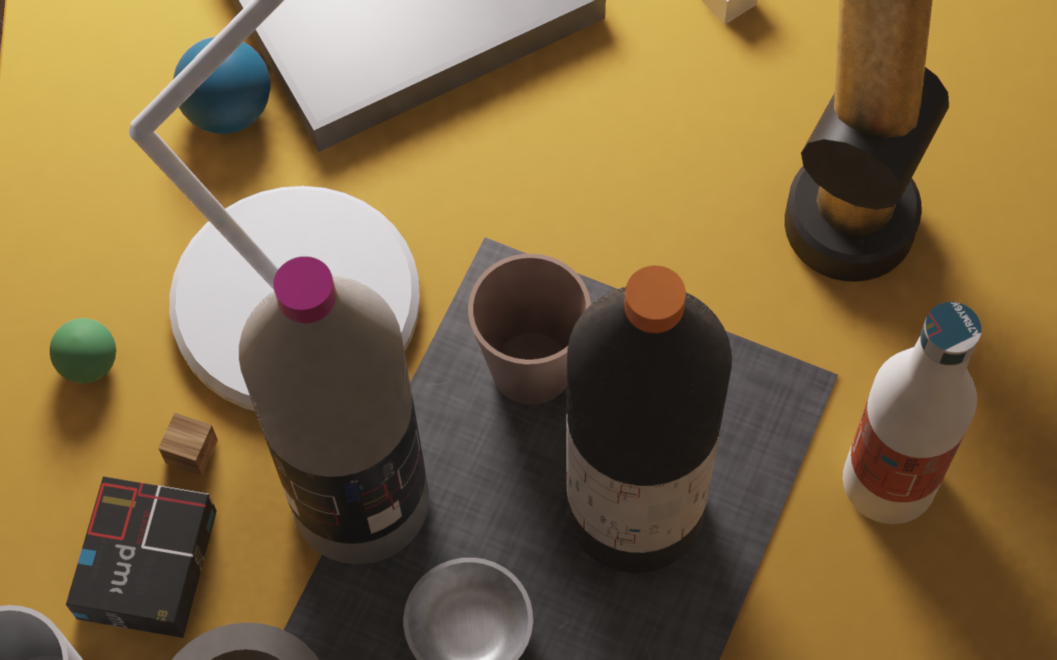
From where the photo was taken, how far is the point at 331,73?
4.638 feet

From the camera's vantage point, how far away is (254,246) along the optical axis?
1.233 metres

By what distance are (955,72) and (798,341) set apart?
243 mm

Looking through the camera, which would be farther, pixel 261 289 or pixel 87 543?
pixel 261 289

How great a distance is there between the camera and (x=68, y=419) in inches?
51.46

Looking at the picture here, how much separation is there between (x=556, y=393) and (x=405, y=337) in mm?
107

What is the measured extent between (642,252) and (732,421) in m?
0.137

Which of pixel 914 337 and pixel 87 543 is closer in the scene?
pixel 87 543

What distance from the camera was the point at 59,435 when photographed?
1302 millimetres

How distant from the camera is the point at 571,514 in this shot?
1237 millimetres

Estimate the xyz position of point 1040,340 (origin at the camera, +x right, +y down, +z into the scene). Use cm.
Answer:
(33.8, 0.7, 132.0)

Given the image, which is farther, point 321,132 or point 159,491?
point 321,132

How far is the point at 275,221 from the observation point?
134.7cm

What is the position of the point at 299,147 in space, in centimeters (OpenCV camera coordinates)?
(-16.0, -12.8, 139.2)

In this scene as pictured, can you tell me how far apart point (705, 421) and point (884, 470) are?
0.186 meters

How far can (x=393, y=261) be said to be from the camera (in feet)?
4.371

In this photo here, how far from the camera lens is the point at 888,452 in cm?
117.3
